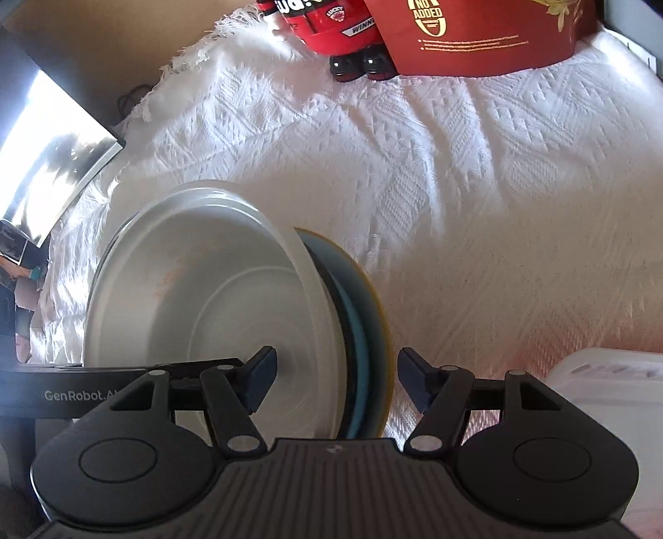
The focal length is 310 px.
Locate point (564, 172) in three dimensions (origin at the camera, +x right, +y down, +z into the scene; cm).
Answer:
(15.6, -7.3, 16.1)

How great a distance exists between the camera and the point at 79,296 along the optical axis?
0.42 meters

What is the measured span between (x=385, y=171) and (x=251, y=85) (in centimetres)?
22.6

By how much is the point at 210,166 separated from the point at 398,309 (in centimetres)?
29.3

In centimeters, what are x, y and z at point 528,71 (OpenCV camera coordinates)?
(17.5, -18.9, 19.4)

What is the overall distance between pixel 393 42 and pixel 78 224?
625 millimetres

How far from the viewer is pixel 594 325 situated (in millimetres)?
130

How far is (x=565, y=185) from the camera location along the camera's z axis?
0.16 m

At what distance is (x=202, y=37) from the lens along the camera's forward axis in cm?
30.6

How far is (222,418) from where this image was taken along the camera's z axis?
6.2cm

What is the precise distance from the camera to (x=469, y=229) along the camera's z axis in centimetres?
18.4

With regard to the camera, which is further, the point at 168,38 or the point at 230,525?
the point at 168,38

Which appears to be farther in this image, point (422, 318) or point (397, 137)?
point (397, 137)

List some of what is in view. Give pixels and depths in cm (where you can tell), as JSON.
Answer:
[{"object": "bowl", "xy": [232, 314], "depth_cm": 14.7}, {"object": "plates", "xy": [367, 331]}]

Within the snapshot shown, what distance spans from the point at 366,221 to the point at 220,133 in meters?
0.25

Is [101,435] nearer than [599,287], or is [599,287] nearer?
[101,435]

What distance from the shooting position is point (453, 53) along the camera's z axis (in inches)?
8.00

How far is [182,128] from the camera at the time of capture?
36.1 cm
